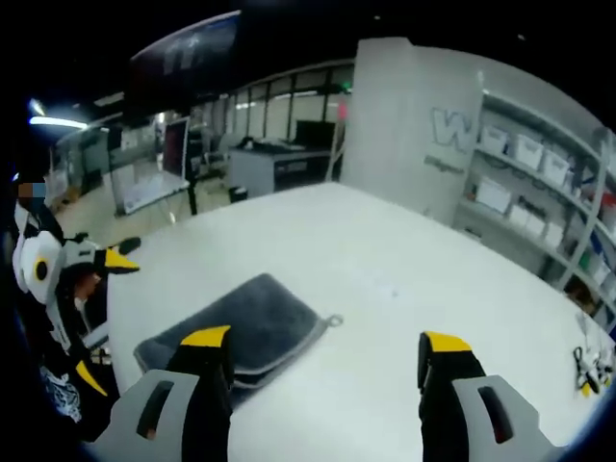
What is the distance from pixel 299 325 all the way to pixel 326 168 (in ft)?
8.866

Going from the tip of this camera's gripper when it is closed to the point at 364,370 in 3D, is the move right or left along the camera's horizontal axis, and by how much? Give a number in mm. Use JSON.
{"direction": "right", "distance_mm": 59}

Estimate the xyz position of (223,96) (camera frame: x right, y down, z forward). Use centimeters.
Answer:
(-30.3, -44.3, 45.8)

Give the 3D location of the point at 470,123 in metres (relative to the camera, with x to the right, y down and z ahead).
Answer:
(1.727, -1.358, 1.603)

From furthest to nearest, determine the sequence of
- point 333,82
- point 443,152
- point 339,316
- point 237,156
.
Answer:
1. point 333,82
2. point 237,156
3. point 443,152
4. point 339,316

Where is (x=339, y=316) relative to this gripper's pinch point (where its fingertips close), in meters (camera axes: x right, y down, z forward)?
(0.023, 0.095, 0.252)

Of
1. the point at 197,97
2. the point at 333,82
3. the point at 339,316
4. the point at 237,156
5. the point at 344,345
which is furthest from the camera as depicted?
the point at 333,82

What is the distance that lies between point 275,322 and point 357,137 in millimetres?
2732

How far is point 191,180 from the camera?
72.8cm

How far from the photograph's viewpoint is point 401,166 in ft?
7.815

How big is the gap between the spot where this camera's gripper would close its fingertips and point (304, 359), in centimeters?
22.2

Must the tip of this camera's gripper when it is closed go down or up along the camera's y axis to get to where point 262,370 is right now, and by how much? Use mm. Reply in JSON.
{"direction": "down", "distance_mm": 129}

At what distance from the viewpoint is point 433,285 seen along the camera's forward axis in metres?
0.477

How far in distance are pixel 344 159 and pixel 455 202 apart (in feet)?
5.383

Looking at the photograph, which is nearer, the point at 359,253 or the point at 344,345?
the point at 344,345

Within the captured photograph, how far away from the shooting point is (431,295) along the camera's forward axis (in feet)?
1.448

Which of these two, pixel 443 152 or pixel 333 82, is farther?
pixel 333 82

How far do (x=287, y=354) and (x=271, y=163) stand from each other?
2181 mm

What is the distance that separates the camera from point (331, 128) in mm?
3117

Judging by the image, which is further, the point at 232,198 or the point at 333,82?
the point at 333,82

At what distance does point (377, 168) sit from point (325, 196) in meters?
1.910

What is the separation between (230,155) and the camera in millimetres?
2463

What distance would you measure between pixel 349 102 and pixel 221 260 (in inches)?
108.67

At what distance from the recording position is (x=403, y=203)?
8.393ft

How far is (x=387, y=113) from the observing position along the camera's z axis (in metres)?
2.150

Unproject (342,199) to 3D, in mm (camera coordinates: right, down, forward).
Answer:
(96, -191, 948)

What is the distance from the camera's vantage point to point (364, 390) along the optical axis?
0.249 m
